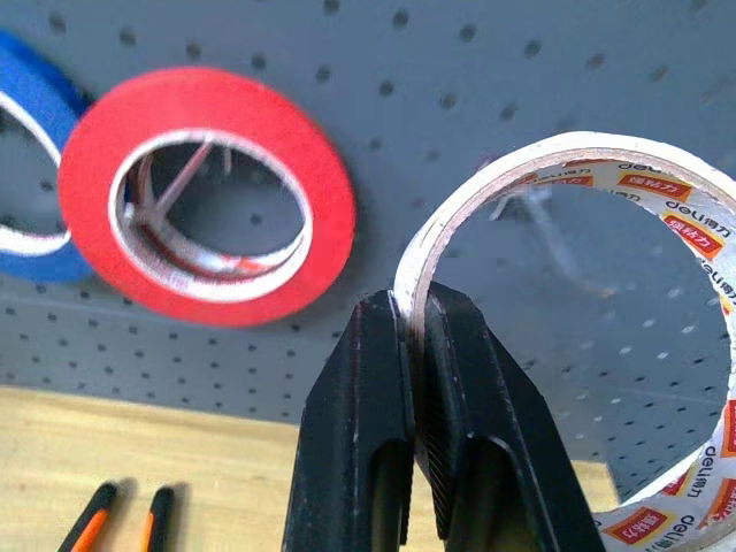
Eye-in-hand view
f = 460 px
how far past pixel column 482, row 365 is pixel column 251, row 529, depth-wise Answer: 217 millimeters
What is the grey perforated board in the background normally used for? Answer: Hanging tools and supplies
What is the Euclidean distance between the whitish tape at column 552, row 174 and pixel column 708, row 47? Answer: 150 millimeters
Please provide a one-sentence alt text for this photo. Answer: A black gripper holds the rim of a roll of tape in front of a grey pegboard where red and blue rolls are hanging.
Check whether the distance from the camera to the whitish tape at column 552, row 174 exceeds 100 millimeters. Reply YES or NO. Answer: NO
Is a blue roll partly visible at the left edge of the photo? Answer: Yes, it is.
